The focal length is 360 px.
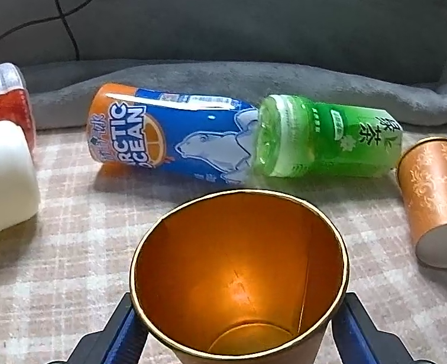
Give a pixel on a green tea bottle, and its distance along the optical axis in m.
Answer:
[331, 137], 0.263 m

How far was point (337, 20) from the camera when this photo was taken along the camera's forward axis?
1.216 feet

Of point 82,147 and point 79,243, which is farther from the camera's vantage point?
point 82,147

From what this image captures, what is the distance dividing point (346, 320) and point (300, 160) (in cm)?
17.5

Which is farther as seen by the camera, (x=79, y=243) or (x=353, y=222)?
(x=353, y=222)

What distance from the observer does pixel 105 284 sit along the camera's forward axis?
0.655 ft

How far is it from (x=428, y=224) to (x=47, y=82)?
1.129ft

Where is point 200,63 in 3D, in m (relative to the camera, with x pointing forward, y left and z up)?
(0.349, 0.023, 0.117)

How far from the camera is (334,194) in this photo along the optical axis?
0.29m

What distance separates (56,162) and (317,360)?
24.7 cm

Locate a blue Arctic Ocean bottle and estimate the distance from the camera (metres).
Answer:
(171, 141), 0.247 metres

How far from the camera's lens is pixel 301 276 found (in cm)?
13.9

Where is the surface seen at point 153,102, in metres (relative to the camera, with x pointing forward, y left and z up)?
(0.252, 0.050, 0.057)

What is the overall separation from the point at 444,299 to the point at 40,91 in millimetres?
381

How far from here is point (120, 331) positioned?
0.10 meters

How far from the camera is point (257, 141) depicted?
251 mm

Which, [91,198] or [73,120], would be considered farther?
[73,120]

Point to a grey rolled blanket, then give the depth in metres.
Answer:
[248, 81], 0.353 metres

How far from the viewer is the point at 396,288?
0.21 metres

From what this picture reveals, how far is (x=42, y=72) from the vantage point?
12.49 inches
